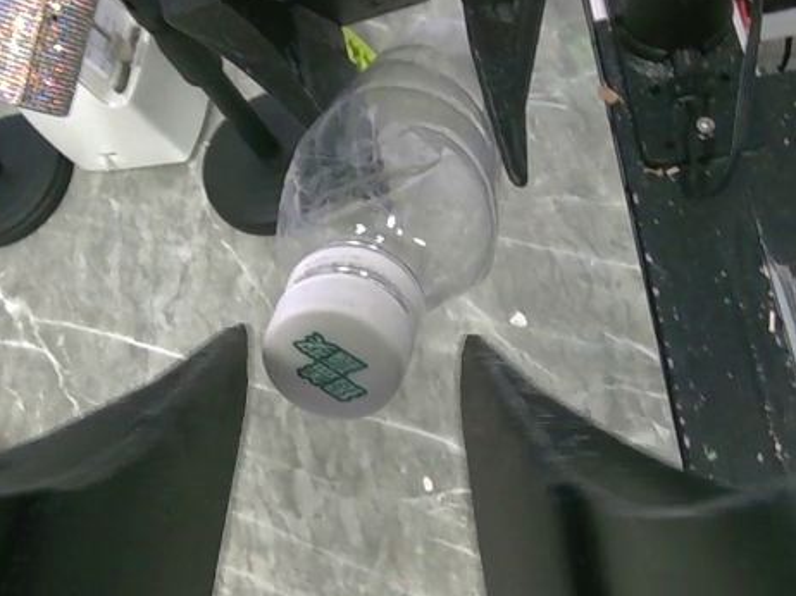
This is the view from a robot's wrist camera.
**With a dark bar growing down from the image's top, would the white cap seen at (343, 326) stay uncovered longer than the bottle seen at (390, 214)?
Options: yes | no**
yes

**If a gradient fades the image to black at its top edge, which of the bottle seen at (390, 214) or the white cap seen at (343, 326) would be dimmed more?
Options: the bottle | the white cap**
the bottle

